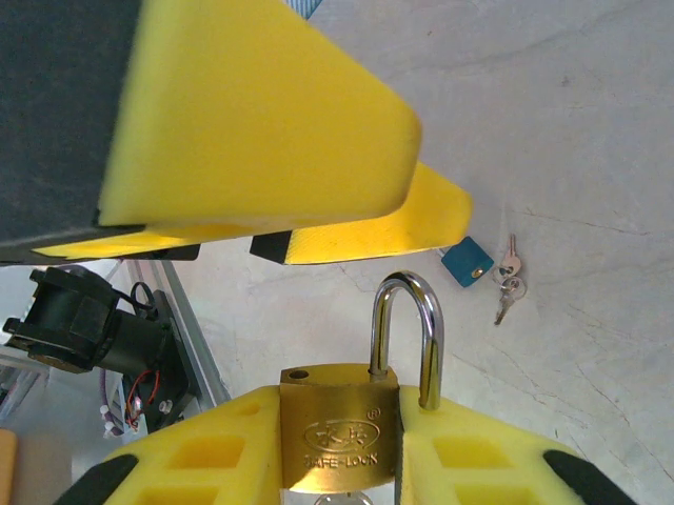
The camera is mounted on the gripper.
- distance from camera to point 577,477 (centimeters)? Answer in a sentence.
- The camera sees point 577,477 at a depth of 5.7 cm.
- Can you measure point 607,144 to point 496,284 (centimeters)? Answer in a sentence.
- The distance separating point 607,144 and point 496,284 is roughly 10.5 cm.
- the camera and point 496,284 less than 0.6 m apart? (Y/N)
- Y
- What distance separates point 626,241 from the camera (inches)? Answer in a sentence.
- In this image, the depth of point 626,241 is roughly 8.4 in.
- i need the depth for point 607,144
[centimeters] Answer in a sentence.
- In camera coordinates, point 607,144 has a depth of 24.3 cm.
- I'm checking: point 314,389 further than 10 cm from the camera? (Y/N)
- N
